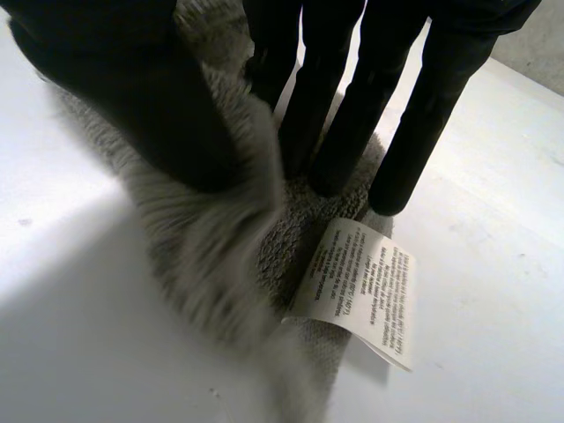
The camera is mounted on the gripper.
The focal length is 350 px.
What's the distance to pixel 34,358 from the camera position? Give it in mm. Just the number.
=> 92
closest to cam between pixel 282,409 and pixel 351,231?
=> pixel 282,409
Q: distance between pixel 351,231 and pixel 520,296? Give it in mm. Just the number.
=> 96
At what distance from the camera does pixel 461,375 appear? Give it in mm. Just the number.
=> 124
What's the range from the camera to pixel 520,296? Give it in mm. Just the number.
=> 164
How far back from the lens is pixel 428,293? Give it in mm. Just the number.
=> 145
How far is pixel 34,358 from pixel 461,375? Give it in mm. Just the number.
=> 136
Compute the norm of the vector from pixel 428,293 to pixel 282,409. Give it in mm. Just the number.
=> 79
